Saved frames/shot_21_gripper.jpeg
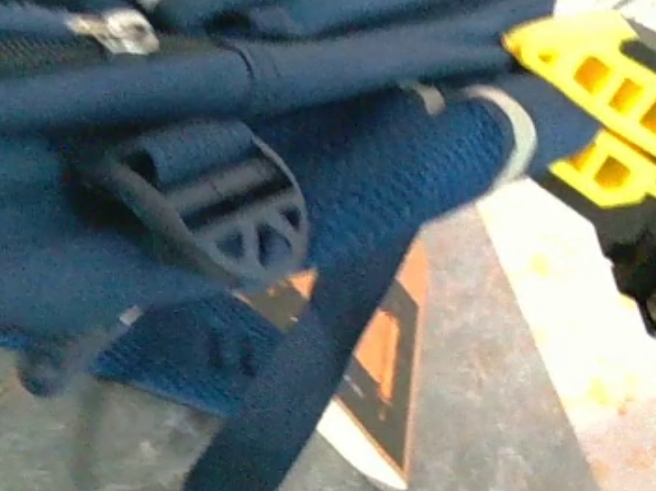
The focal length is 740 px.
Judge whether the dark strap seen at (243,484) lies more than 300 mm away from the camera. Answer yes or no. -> no
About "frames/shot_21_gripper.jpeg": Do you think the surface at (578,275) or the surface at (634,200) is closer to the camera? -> the surface at (634,200)
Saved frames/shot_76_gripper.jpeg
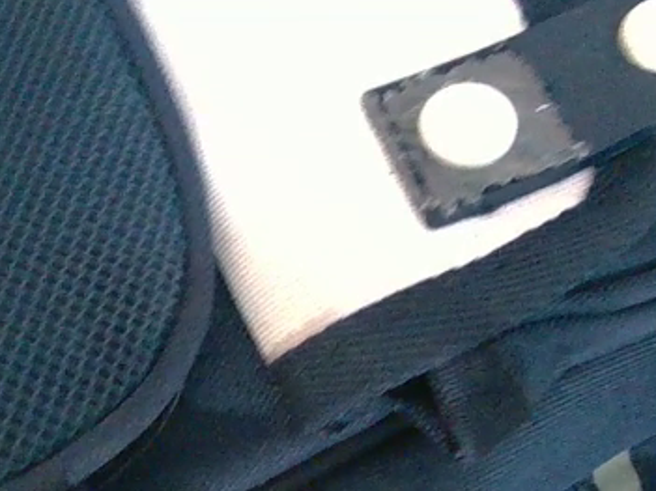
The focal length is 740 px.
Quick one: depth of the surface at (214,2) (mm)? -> 123 mm
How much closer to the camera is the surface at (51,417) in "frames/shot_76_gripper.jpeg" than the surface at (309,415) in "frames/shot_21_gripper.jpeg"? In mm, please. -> 125 mm
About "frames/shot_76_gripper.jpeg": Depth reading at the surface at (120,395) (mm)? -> 93 mm
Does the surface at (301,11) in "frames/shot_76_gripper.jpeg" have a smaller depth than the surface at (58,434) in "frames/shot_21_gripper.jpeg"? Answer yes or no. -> yes
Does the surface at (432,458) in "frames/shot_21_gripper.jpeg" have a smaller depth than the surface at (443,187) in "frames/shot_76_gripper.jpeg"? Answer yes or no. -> no
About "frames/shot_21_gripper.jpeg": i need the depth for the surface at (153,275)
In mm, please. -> 133 mm
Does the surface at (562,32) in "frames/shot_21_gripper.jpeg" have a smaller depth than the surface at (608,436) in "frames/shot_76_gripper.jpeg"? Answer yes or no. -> no
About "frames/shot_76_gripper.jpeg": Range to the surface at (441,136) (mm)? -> 111 mm
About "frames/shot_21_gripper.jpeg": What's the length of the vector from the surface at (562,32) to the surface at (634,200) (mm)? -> 57 mm
